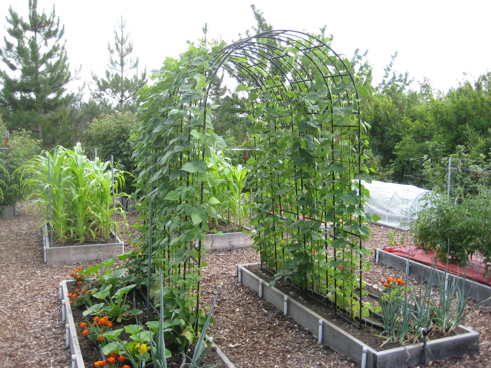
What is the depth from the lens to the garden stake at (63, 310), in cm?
293.6
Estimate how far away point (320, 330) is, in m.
2.623
